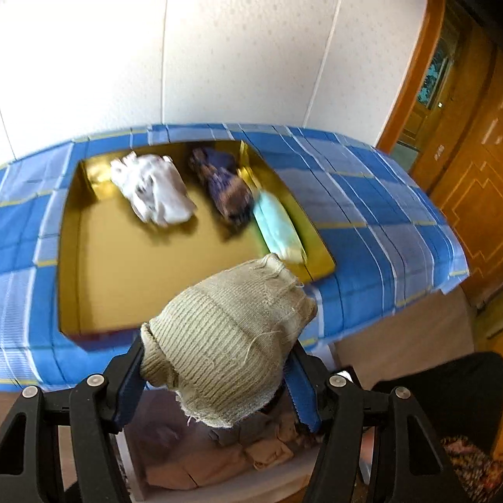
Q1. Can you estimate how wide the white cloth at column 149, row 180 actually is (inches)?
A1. Approx. 2.9 inches

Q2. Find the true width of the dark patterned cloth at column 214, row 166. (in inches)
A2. Approx. 1.8 inches

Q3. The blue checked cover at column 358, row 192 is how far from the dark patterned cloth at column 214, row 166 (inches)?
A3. Approx. 12.1 inches

